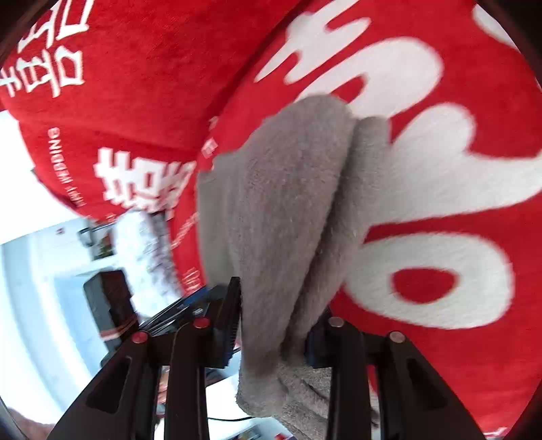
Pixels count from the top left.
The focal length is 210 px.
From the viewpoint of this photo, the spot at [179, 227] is 0.639 m away.
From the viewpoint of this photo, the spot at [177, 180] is 0.577 m away.
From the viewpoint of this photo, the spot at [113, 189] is 0.543 m away.
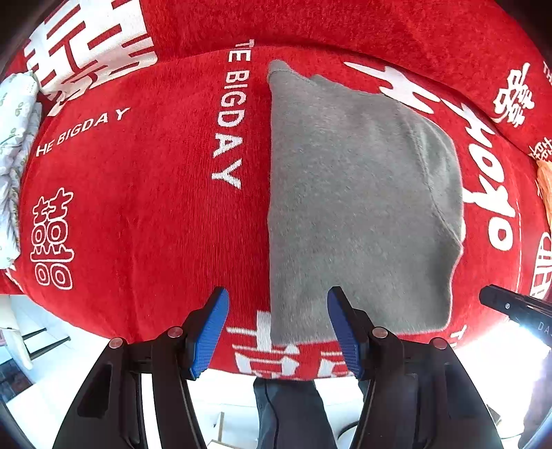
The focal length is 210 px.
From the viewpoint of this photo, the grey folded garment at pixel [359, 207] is 0.172 m away.
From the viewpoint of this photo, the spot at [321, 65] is 0.248 m away.
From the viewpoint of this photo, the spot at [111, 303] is 0.224 m away.
